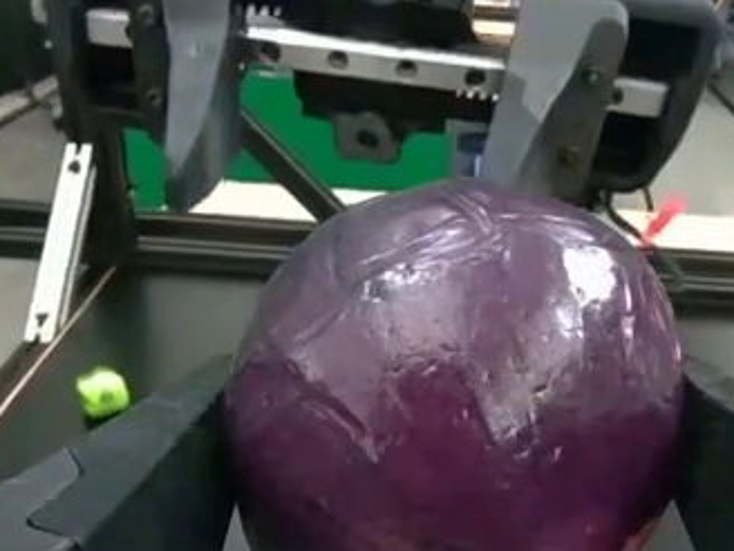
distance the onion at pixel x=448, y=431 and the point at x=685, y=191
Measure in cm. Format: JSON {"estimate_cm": 296.2}
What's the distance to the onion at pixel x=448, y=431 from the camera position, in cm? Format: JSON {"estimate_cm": 7.9}
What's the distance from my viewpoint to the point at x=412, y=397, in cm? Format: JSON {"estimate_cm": 8.0}
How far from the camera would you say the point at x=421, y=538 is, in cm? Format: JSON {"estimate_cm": 8.1}
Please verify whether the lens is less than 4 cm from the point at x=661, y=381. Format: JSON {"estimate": false}
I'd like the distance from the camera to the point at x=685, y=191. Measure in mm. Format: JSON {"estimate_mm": 2757}
